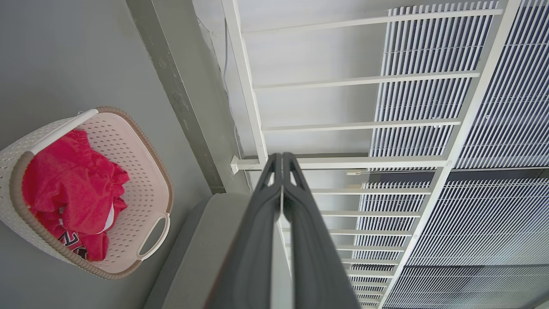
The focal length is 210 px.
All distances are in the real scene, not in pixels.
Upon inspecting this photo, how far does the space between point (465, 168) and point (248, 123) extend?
1073 mm

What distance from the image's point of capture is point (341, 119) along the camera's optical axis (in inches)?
41.96

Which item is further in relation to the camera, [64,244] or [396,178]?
[396,178]

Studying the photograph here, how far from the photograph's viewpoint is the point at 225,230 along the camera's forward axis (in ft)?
2.06

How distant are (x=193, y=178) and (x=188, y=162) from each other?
0.240 feet

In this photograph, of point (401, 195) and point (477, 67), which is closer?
point (477, 67)

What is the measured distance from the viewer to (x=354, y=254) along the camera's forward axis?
133.8 centimetres

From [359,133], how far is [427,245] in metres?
0.85

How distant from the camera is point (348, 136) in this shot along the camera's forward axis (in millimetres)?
1087

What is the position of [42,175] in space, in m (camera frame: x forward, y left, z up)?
(0.283, 0.335, -0.041)

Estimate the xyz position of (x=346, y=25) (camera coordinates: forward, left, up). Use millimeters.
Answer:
(599, -213, 357)

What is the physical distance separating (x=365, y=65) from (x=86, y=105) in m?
0.97

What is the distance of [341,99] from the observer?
3.316 feet

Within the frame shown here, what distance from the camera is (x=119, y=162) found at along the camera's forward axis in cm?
44.1

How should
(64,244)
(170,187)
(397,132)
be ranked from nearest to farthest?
(64,244), (170,187), (397,132)

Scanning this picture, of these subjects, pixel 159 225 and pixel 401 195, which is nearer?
pixel 159 225

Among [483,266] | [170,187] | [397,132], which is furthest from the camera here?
[483,266]

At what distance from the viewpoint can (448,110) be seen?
0.75 m

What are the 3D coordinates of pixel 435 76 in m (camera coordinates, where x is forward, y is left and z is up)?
(0.668, -0.536, 0.234)

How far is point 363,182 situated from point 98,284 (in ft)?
3.52

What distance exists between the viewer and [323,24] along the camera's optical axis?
617 millimetres

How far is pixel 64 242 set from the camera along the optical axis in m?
0.33

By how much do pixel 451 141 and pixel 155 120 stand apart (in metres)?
1.09
